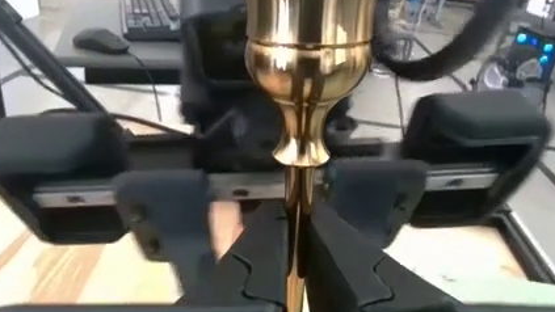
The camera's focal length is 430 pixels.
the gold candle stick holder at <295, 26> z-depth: 8.2 cm
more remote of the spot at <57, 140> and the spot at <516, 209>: the spot at <516, 209>
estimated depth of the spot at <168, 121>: 74.1 cm
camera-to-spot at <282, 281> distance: 6.6 cm
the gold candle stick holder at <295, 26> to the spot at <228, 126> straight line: 6.5 cm
